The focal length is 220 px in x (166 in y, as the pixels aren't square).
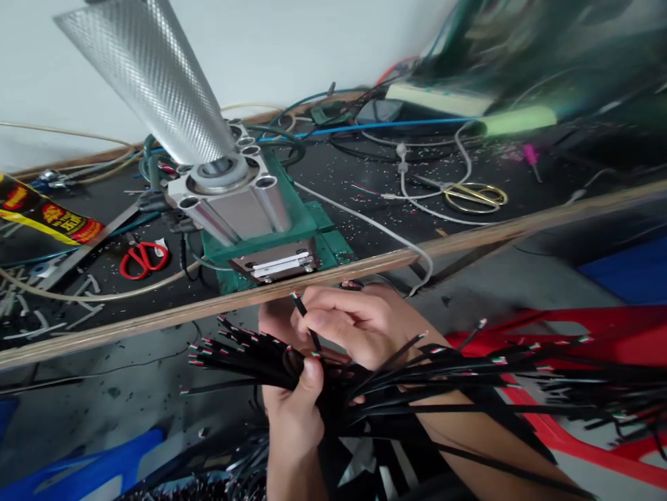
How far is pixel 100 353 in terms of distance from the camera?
0.84 meters

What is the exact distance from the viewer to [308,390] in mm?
189

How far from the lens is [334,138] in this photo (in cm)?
50.2

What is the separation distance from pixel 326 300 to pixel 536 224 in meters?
0.32

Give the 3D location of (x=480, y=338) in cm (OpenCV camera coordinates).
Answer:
(41.9, 34.4, 74.7)

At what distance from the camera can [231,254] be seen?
0.14m

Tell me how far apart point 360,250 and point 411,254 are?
65 mm

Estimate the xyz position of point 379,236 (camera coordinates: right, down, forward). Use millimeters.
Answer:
(62, -26, 329)

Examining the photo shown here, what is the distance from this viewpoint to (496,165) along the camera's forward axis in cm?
42.8

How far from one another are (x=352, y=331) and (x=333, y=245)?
6.12 inches

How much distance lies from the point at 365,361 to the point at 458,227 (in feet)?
0.90

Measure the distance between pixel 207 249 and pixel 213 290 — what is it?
0.641 feet

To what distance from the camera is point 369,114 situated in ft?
1.69

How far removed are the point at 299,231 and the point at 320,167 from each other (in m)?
0.35

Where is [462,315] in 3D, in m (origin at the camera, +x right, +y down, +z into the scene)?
(0.493, 0.339, 0.983)

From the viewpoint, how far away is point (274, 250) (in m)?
0.19

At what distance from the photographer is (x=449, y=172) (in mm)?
416

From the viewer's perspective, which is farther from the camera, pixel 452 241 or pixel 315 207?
pixel 315 207

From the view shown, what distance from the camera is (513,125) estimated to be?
475mm
